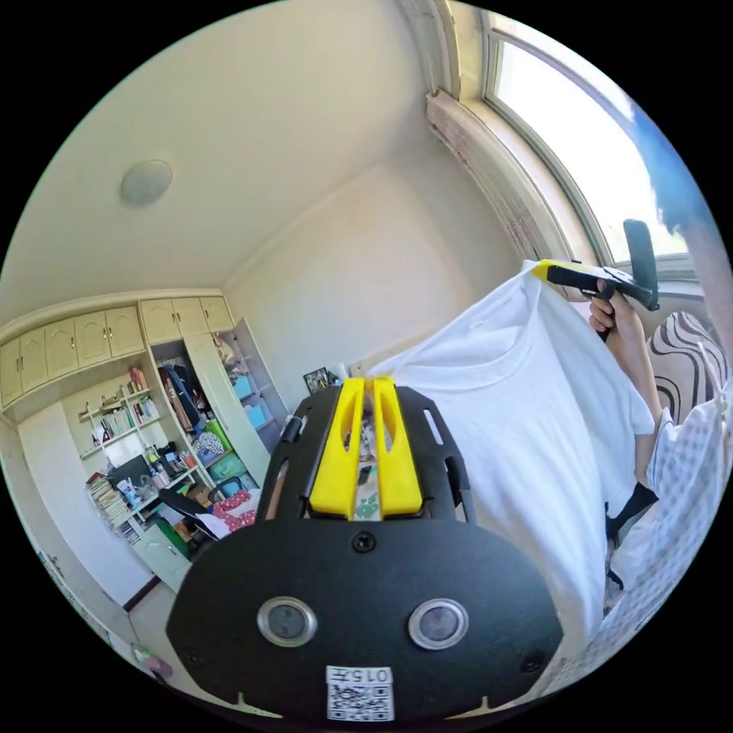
The range from the camera to point <323, 216> is 2.01 m.
In this image, the depth of point <211, 422> is roughly 2.09 m.
The distance from the camera to point <197, 251> comes out to 1.69 m.
Seen from the camera, point <259, 334> lies at a depth of 2.69 m.
The actual distance between point <323, 216> and point <299, 392> is close to 2.17 m.
Judging by eye, point <270, 330> is 2.60 m from the camera.
